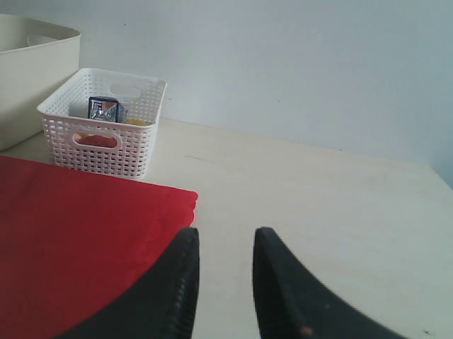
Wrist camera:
the red cloth located at (71, 234) distance from fingertips = 30.6 cm
